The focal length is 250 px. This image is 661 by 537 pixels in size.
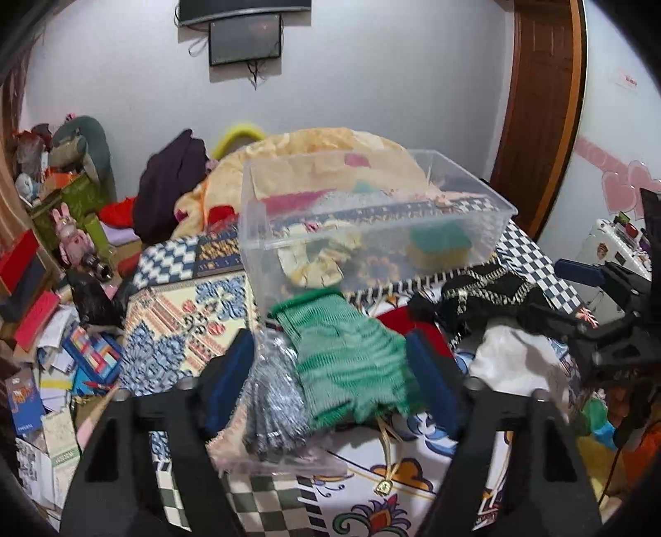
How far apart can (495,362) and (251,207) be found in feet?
0.732

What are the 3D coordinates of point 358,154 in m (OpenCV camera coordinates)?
(0.033, -0.137, 0.288)

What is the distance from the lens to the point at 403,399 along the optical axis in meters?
0.110

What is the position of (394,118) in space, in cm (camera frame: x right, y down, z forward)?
(43.8, -102.6, 151.0)

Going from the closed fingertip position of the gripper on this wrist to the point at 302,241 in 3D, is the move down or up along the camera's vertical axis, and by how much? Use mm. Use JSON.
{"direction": "up", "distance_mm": 51}

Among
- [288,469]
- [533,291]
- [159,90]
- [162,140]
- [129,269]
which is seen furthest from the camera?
[162,140]

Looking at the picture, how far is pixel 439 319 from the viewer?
182 millimetres

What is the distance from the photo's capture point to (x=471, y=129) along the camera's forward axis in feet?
5.540

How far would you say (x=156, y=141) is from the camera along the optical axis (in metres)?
1.131

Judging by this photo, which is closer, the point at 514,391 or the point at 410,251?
the point at 514,391

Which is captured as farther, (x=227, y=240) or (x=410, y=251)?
(x=227, y=240)

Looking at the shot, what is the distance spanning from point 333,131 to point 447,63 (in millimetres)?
1398

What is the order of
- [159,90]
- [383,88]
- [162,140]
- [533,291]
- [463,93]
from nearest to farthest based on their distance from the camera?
[533,291] < [159,90] < [162,140] < [383,88] < [463,93]

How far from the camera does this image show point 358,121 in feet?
4.820

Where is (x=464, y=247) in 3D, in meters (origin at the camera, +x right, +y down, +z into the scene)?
(0.128, -0.018, 0.219)

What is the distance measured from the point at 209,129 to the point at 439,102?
1604 millimetres

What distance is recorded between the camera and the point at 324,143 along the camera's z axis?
75.4 cm

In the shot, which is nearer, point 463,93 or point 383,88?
point 383,88

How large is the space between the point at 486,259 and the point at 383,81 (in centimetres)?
160.1

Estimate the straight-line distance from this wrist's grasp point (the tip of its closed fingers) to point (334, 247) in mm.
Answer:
64

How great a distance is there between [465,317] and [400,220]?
8.4 cm

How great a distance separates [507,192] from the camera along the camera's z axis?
1828mm

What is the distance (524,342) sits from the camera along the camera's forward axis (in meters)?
0.137

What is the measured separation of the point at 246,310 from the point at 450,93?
2.073m

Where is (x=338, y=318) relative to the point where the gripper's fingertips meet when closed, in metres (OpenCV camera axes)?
(0.005, -0.003, 0.023)

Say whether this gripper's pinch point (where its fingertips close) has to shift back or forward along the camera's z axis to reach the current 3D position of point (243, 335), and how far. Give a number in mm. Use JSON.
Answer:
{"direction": "back", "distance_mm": 34}

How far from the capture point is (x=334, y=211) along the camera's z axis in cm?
31.6
